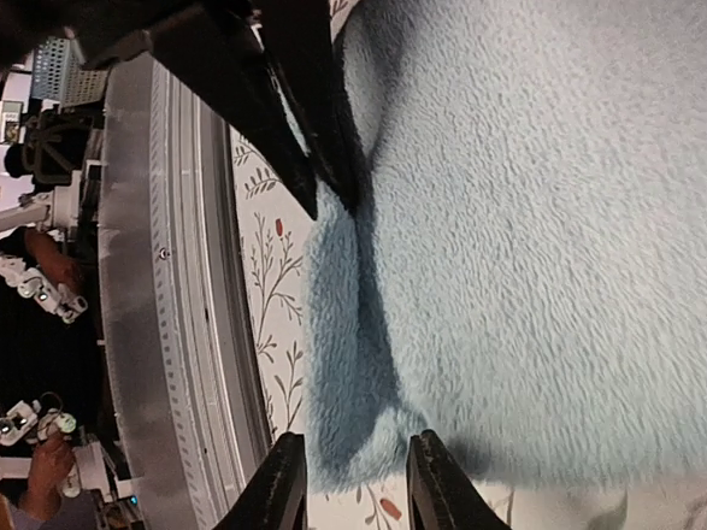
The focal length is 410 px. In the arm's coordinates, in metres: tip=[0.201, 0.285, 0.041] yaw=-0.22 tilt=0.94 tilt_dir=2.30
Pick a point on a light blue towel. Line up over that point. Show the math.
Light blue towel: at (522, 298)
Where the gripper would land: (420, 421)
Gap right in the image ~ 0.032 m
Gap up in the image ~ 0.038 m
Image right, in the arm's axes = (cos(yaw), sin(yaw)) = (cos(-0.22), sin(-0.22)) = (0.976, -0.218)
Image up, in the arm's axes = (-sin(yaw), cos(yaw)) = (0.218, 0.976)
Move = gap right * image right + gap up * image up = 0.032 * (0.976, -0.218) + 0.038 * (0.218, 0.976) = (0.040, 0.030) m
New position = tip + move = (0.201, 0.285) + (0.040, 0.030) = (0.241, 0.315) m
Length of the move = sqrt(0.040**2 + 0.030**2) = 0.050 m
Lined up before moving (within 0.02 m)? 0.050 >= 0.02, so no
